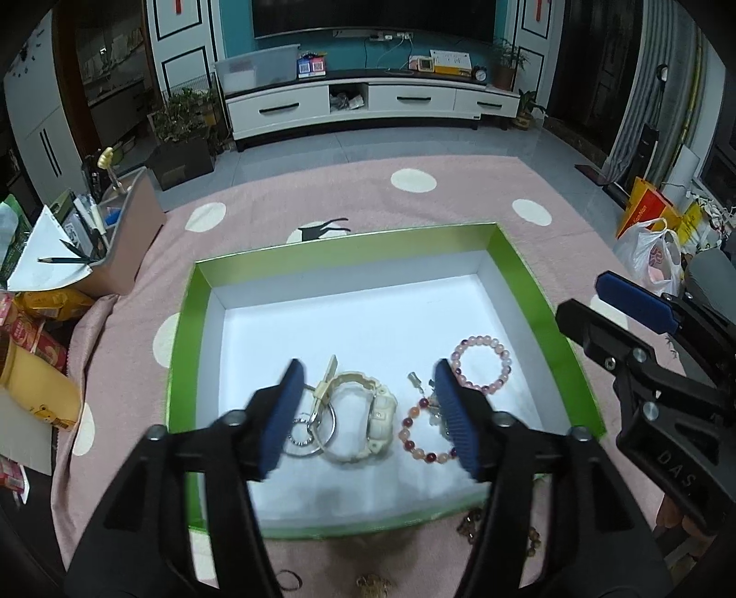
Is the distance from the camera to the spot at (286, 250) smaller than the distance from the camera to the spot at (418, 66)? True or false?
True.

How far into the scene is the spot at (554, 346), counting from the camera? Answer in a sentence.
The camera is separated from the spot at (554, 346) by 7.0 in.

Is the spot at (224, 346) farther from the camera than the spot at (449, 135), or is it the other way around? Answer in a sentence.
Comparing the spot at (224, 346) with the spot at (449, 135), the object at greater depth is the spot at (449, 135).

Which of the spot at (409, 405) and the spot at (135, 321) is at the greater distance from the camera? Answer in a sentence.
Comparing the spot at (135, 321) and the spot at (409, 405), the more distant object is the spot at (135, 321).

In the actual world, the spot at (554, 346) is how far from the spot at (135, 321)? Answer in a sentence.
The vector from the spot at (554, 346) to the spot at (135, 321) has a length of 16.8 in.

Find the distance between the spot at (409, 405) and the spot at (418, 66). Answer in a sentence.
Measured point to point, the spot at (409, 405) and the spot at (418, 66) are 82.0 in apart.

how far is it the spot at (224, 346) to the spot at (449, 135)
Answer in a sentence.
Between the spot at (224, 346) and the spot at (449, 135), the distance is 74.5 in.

